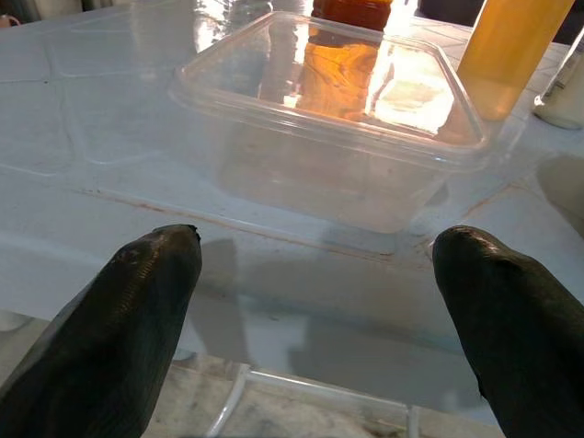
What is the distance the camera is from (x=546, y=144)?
27.3cm

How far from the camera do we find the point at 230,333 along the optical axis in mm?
132

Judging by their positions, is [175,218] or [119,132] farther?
[119,132]

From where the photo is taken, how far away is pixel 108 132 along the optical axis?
0.615 ft

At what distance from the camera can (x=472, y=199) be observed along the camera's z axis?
0.623ft

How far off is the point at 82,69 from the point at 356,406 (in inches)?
34.29

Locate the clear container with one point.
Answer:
(338, 108)

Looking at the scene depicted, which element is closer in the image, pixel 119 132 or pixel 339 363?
pixel 339 363

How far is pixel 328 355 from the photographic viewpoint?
0.423ft

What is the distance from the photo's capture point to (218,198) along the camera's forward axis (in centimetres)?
15.9

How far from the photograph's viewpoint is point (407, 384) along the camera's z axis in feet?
0.420

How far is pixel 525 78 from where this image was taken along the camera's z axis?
0.934 ft

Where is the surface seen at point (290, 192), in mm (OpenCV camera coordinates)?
(-1, -11, 162)

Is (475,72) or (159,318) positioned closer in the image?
(159,318)

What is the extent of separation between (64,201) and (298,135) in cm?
9.3

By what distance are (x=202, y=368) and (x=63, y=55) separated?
2.572 ft

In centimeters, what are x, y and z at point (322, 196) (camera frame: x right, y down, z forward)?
(1.3, -1.0, 16.0)

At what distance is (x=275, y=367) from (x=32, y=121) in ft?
0.546
